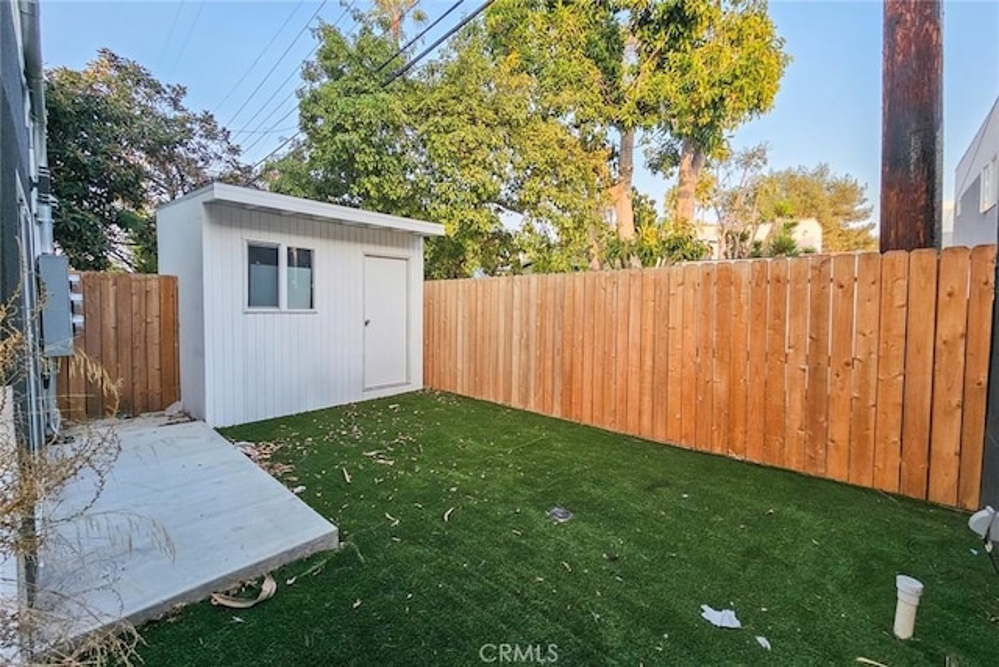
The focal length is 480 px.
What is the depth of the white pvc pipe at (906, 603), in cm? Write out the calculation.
Edge pixels: (909, 576), (906, 639)
True size ≈ 24.6 cm
Apparent size = √((909 - 906)² + (639 - 576)²) = 63 px
Distance = focal length × true size / apparent size = 480 × 24.6 / 63 = 187.4 cm
